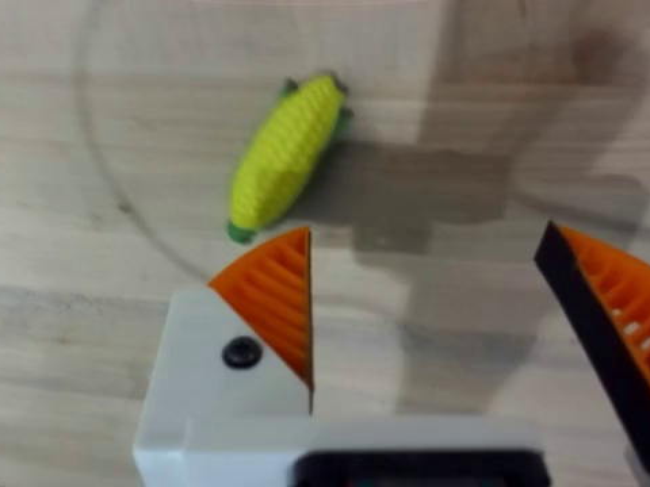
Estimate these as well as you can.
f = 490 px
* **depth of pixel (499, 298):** 26.2 cm
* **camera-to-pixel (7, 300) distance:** 31.1 cm
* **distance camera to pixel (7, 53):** 24.4 cm
